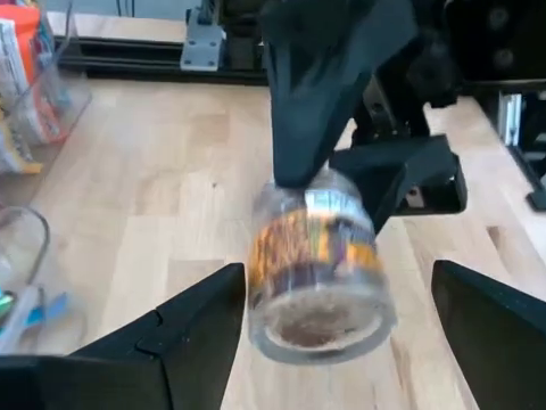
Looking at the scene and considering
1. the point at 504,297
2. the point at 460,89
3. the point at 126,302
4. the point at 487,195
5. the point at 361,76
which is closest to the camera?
the point at 504,297

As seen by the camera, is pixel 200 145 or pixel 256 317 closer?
pixel 256 317

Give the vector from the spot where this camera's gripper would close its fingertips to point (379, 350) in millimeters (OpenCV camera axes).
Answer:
(69, 99, 187)

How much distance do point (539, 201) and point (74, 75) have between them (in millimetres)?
565

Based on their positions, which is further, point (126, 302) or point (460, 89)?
point (126, 302)

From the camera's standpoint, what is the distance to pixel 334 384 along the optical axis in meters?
0.277

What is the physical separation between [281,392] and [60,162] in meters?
0.325

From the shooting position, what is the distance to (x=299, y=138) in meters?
0.117

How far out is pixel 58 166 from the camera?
40.3 cm

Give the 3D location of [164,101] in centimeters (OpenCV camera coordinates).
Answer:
(-13.8, -13.2, 48.6)

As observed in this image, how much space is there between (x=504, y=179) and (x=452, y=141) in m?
0.082

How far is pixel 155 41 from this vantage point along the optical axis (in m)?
0.539

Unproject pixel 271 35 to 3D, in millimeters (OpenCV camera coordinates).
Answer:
(0, -66, 144)

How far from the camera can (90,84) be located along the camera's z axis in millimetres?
497

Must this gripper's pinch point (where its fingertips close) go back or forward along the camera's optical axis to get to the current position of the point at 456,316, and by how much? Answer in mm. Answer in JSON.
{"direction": "back", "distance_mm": 20}

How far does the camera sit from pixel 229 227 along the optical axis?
0.366 m

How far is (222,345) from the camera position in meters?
0.086

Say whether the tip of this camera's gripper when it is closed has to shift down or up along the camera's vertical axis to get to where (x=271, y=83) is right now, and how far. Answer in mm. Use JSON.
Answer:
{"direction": "up", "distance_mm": 65}

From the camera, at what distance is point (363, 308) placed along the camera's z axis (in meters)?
0.092

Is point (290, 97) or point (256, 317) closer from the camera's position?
point (256, 317)

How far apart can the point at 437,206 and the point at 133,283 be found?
0.825 feet

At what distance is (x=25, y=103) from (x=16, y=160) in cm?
5.5

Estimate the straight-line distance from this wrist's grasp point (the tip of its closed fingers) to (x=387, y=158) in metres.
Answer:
0.076

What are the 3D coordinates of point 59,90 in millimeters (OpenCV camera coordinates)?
(-230, -123, 416)

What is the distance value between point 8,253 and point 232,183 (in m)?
0.208

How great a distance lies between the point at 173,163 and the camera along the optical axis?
416 millimetres

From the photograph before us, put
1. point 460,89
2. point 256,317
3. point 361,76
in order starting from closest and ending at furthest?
point 256,317 → point 361,76 → point 460,89
